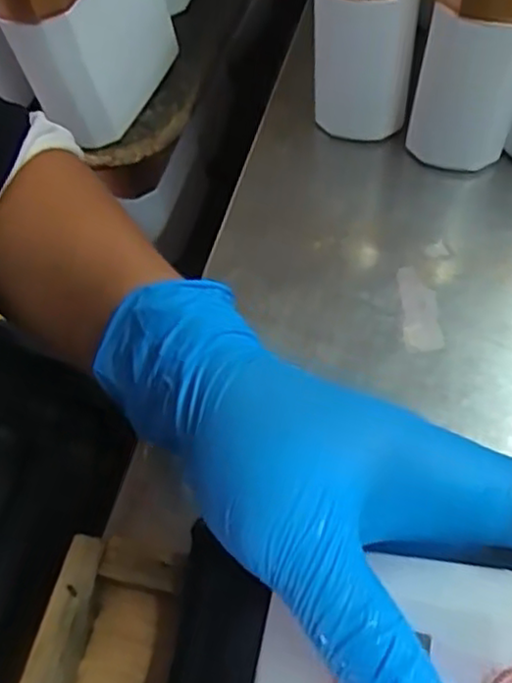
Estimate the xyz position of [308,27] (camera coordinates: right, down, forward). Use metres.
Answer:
(0.028, -0.166, 0.351)

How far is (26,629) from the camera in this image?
1.010 ft

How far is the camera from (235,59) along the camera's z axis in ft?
2.13

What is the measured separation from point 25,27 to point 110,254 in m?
0.17

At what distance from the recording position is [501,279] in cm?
34.3

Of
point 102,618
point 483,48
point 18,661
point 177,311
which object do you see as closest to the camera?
point 177,311

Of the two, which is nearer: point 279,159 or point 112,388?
point 112,388

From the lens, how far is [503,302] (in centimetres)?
33.8

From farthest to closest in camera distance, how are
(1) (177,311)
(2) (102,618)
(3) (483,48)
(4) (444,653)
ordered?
(3) (483,48) > (2) (102,618) > (1) (177,311) > (4) (444,653)

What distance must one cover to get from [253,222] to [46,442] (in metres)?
0.16

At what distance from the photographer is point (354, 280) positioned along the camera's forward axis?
351 millimetres

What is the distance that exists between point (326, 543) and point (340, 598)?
0.01 meters

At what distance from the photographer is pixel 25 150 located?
0.32 m

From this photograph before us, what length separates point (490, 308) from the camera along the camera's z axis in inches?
13.26

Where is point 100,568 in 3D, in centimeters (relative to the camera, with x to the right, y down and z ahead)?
(-5.7, 8.3, 25.4)

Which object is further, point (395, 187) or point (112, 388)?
point (395, 187)

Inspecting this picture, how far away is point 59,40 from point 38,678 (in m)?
0.31

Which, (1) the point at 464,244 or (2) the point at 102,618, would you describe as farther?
(1) the point at 464,244

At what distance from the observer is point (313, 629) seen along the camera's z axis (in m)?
0.16

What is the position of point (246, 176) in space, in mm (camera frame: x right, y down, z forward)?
(-5, -96, 387)

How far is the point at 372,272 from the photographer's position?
35.1cm

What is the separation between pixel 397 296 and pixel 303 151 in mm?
110

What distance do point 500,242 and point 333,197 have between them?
92 millimetres
